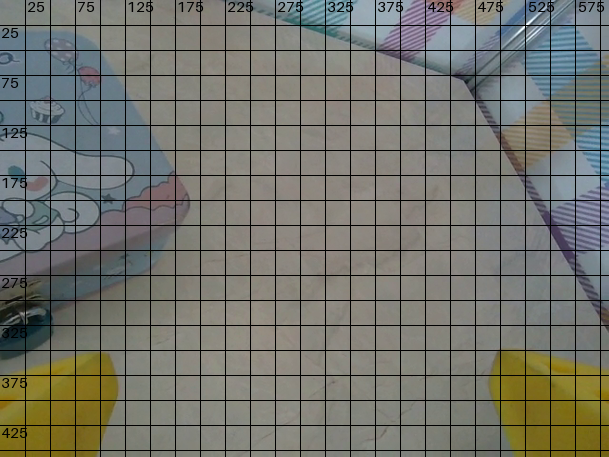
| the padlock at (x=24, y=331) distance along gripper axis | 69 mm |
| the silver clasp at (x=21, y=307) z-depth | 164 mm |
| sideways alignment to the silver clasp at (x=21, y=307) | left: 124 mm |
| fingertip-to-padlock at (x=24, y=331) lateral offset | left: 131 mm |
